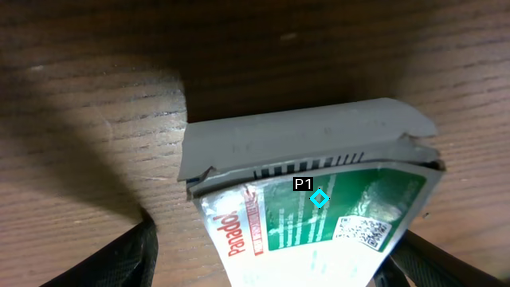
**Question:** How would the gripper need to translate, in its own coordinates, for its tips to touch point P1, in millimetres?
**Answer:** 16 mm right, then 34 mm up, then 23 mm back

